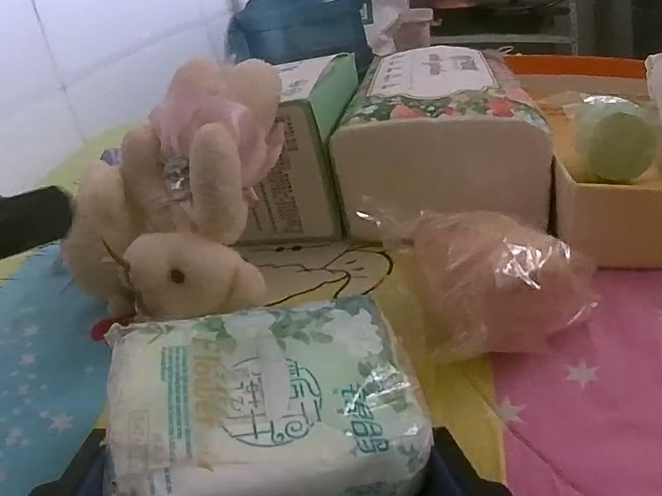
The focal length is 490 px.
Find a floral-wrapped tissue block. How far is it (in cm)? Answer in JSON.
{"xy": [275, 419], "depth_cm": 10.6}
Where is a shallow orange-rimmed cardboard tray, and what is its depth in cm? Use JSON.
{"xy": [646, 222], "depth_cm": 13.7}
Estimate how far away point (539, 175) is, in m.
0.159
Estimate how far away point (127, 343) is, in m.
0.125
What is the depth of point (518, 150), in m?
0.156
